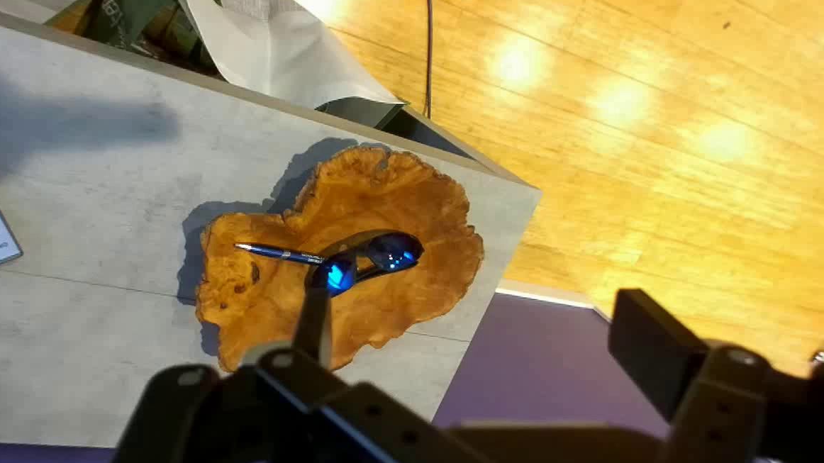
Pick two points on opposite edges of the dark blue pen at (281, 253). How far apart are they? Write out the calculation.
Actual size ≈ 9.8 cm
Endpoints: (234, 245), (323, 261)
Size in pixels = √((323 - 234)² + (261 - 245)²) = 90 px
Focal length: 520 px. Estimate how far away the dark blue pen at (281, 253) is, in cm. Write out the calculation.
Distance = focal length × actual size / size in pixels = 520 × 9.8 / 90 = 56.6 cm
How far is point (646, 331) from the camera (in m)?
0.139
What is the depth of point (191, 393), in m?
0.103
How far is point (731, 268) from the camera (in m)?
2.211
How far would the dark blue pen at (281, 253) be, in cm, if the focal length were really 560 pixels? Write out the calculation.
Distance = focal length × actual size / size in pixels = 560 × 9.8 / 90 = 61.0 cm
